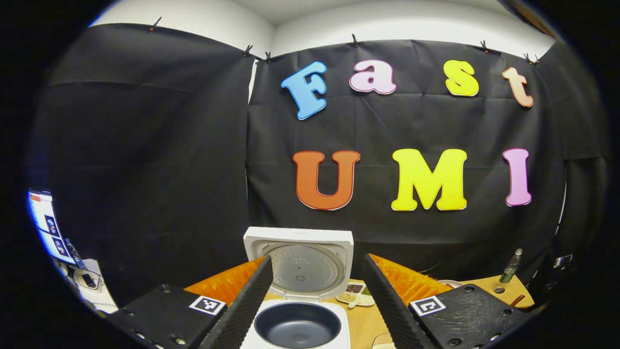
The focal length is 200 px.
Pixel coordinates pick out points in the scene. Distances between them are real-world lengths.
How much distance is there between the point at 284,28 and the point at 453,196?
5.758 ft

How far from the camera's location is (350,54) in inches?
33.61

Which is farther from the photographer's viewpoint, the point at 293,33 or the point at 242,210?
the point at 293,33

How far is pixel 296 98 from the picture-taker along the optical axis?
96.7cm

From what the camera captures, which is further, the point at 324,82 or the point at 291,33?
the point at 291,33

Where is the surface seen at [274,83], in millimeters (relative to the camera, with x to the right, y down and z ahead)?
(-221, -607, 1026)

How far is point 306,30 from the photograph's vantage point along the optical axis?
1.05 meters

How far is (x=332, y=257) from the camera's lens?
37.5 centimetres

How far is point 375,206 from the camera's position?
0.80 meters

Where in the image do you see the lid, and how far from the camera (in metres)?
(300, 265), 0.393 metres

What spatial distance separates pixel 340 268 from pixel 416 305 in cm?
35.8

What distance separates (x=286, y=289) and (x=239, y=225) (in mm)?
602

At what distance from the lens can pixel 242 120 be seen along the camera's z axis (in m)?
0.98

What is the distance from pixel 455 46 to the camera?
0.59 m

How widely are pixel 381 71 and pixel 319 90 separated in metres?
0.34

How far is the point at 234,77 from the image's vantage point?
92.3 cm

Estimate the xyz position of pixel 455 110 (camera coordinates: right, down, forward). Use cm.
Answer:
(63.9, -32.7, 64.6)

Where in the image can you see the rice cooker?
(302, 348)

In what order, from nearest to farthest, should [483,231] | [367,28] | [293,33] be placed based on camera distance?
[483,231] → [367,28] → [293,33]
